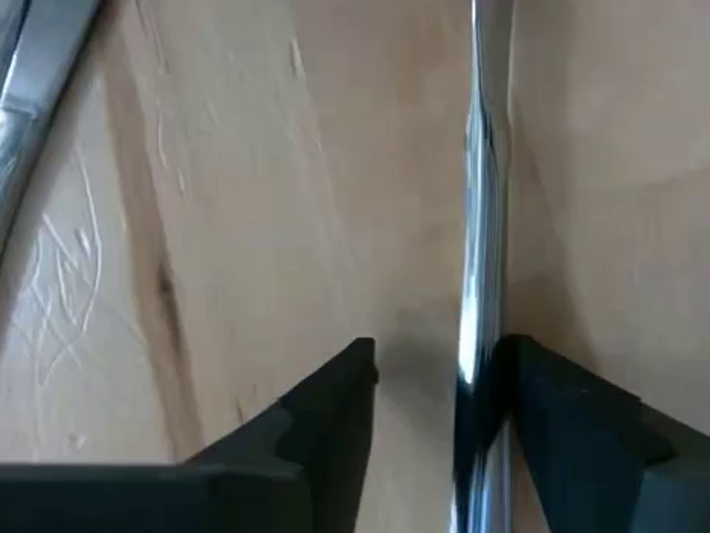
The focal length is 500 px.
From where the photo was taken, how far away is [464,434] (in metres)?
0.10

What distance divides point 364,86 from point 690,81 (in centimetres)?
6.9

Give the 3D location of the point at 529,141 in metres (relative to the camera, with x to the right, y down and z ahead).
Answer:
(0.036, -0.026, 0.099)

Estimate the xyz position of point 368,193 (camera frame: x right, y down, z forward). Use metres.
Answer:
(0.003, -0.016, 0.108)

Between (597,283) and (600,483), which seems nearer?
(600,483)

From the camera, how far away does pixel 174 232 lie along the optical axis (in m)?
0.12

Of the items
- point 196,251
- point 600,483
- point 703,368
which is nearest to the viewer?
point 600,483

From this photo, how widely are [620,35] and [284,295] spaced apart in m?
0.09

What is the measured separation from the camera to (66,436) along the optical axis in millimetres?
118

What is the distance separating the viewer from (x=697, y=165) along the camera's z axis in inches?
3.78

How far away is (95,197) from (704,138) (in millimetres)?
135

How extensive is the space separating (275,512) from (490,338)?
62 mm

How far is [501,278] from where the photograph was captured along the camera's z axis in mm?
97

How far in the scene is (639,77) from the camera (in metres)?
0.10

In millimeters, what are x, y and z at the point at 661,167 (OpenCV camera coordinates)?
(64, -21, 97)

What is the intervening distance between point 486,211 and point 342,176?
0.107 ft

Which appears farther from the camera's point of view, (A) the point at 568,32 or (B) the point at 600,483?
(A) the point at 568,32

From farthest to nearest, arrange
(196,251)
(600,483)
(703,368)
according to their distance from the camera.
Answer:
(196,251)
(703,368)
(600,483)

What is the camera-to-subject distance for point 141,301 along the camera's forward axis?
4.61 inches

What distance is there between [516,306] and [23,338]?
11.3 centimetres

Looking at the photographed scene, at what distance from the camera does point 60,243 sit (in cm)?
12.1

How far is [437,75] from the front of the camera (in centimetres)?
10.7

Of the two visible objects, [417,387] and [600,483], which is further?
[417,387]
